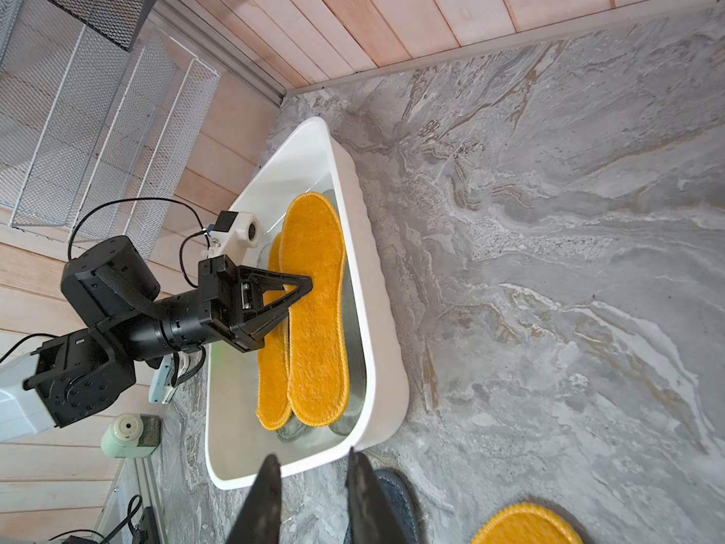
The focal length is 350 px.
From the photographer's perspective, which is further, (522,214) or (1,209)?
(1,209)

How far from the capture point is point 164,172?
0.557 m

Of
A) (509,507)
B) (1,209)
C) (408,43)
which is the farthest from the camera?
(1,209)

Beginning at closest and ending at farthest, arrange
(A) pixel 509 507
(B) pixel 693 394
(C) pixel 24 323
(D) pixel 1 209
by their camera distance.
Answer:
1. (B) pixel 693 394
2. (A) pixel 509 507
3. (D) pixel 1 209
4. (C) pixel 24 323

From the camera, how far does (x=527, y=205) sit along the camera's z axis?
28.5 centimetres

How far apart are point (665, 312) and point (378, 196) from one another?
259 mm

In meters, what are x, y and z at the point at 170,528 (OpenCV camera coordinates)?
(-0.300, 0.375, 0.499)

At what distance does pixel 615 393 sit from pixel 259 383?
33.0 cm

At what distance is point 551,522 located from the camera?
0.213m

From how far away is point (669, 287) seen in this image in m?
0.218

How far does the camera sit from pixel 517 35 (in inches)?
13.49

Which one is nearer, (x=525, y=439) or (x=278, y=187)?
(x=525, y=439)

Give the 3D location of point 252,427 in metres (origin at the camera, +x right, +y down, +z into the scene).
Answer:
(-0.127, 0.165, 0.377)

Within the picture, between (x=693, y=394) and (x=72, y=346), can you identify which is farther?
(x=72, y=346)

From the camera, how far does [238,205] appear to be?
50.0 centimetres

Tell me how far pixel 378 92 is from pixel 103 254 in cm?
36.6

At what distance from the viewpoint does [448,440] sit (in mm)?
270

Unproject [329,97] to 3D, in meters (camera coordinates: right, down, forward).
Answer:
(-0.056, -0.256, 0.545)

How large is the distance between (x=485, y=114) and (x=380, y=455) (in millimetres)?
301

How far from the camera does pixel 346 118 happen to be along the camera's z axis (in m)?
0.491

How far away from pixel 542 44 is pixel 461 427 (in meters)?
0.302

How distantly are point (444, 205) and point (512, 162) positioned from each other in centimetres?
6.3

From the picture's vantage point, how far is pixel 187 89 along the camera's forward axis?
1.802ft
